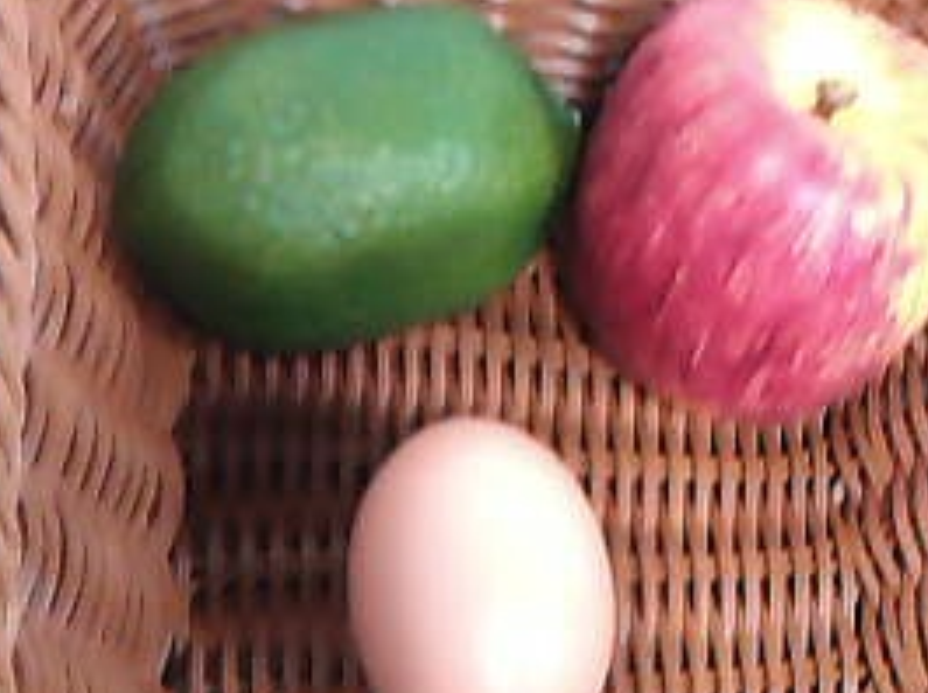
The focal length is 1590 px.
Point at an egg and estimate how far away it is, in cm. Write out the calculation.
Position in the image: (481, 589)
Endpoints: (351, 598), (614, 598)
Size in the image = 614 - 351 = 263 px
True size ≈ 4.2 cm
Distance from the camera = focal length · true size / size in the image = 1590 · 4.2 / 263 = 25.4 cm
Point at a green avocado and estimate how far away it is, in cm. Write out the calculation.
Position in the image: (348, 176)
Endpoints: (128, 242), (566, 106)
Size in the image = √((566 - 128)² + (242 - 106)²) = 459 px
True size ≈ 7.9 cm
Distance from the camera = focal length · true size / size in the image = 1590 · 7.9 / 459 = 27.4 cm
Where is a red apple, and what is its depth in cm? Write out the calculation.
Position in the image: (786, 183)
Endpoints: (680, 394), (870, 16)
Size in the image = √((870 - 680)² + (394 - 16)²) = 423 px
True size ≈ 7.5 cm
Distance from the camera = focal length · true size / size in the image = 1590 · 7.5 / 423 = 28.2 cm
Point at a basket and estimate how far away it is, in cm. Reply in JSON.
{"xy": [908, 621], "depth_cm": 30.2}
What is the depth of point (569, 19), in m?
0.318
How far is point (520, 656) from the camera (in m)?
0.246
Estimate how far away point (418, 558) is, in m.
0.250
